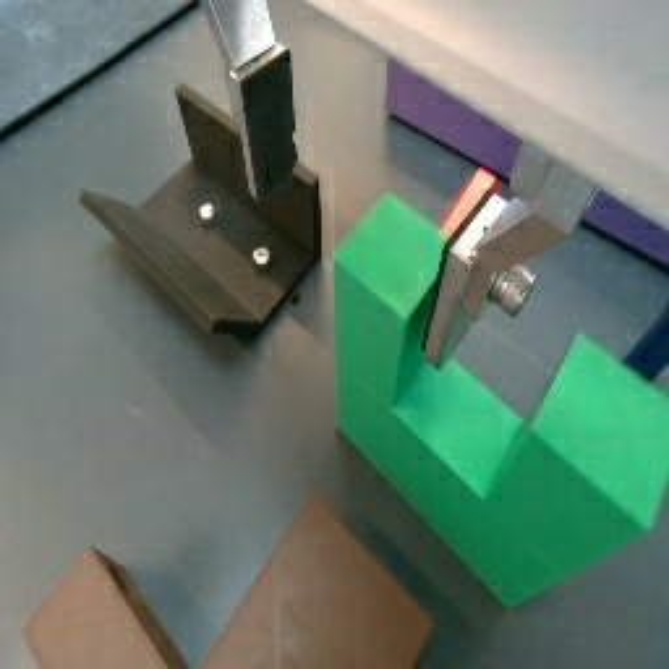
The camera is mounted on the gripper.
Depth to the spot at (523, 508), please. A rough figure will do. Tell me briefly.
I'd estimate 5 inches.
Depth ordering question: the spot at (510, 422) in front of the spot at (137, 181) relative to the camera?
yes
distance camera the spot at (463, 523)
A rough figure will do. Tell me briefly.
7 inches.
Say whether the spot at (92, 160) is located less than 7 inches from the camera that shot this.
no
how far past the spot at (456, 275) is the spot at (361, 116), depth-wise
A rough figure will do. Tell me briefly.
About 8 inches further away.
